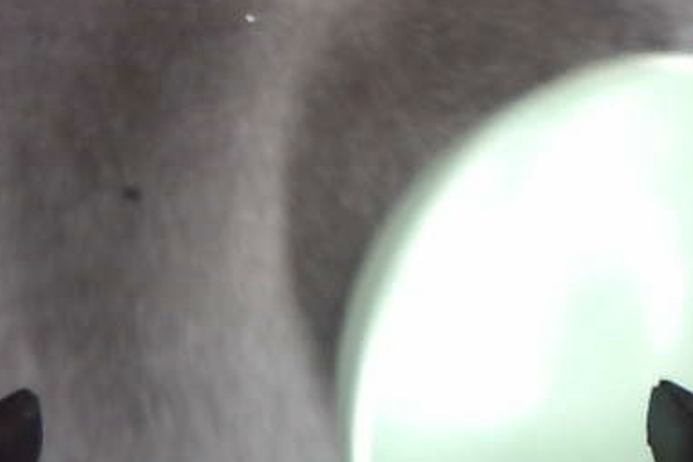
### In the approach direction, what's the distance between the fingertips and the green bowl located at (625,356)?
About 9.0 cm.

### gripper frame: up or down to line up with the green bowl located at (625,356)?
Down.

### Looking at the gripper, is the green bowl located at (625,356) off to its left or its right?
Right.

